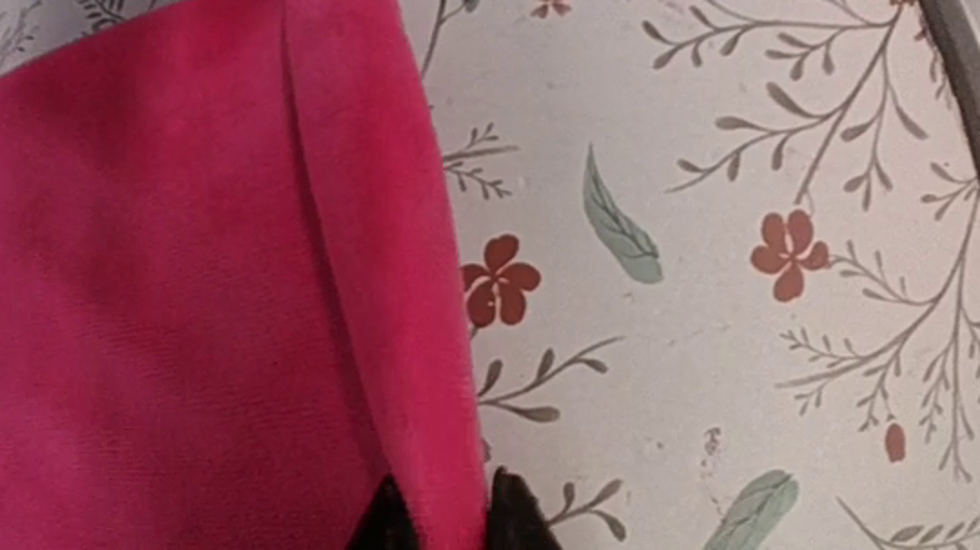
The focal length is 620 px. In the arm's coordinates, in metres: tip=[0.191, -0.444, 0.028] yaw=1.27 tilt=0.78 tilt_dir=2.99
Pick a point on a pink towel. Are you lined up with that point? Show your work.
Pink towel: at (173, 322)
Going straight down, the gripper lands at: (454, 498)
Error right in the picture ≈ -0.066 m
Error up in the picture ≈ 0.031 m
Picture right, in the arm's axes = (cos(yaw), sin(yaw)) = (cos(1.27), sin(1.27)) = (0.296, 0.955)
Picture up, in the arm's axes = (-sin(yaw), cos(yaw)) = (-0.955, 0.296)
Move = error right * picture right + error up * picture up = -0.066 * (0.296, 0.955) + 0.031 * (-0.955, 0.296) = (-0.049, -0.054) m
New position = tip + move = (0.191, -0.444) + (-0.049, -0.054) = (0.142, -0.498) m
Length of the move = sqrt((-0.049)^2 + (-0.054)^2) = 0.073 m
Lined up (within 0.02 m)? 0.073 >= 0.02, so no
